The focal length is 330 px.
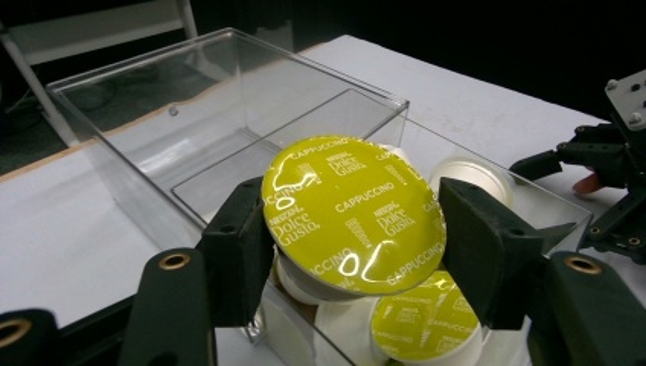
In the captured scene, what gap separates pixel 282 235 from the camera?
0.261 feet

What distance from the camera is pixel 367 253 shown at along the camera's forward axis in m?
0.08

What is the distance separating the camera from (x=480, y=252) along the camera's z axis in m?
0.08

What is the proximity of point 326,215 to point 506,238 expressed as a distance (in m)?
0.04

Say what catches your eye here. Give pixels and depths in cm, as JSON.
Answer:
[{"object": "yellow-lidded Dolce Gusto cappuccino capsule", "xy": [351, 209], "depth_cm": 8.6}]

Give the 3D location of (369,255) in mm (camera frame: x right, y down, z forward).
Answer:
(12, 18, 81)

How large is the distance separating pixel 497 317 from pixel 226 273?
60mm

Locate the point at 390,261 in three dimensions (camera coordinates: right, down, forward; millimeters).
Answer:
(17, 19, 81)

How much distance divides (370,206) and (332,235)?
0.01m

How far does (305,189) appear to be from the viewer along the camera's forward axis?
0.288ft

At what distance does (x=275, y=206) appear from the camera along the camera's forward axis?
0.276ft

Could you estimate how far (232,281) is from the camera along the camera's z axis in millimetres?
70

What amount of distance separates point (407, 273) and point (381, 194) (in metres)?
0.02

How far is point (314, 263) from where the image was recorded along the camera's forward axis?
77mm

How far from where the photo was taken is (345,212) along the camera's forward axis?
0.09 meters
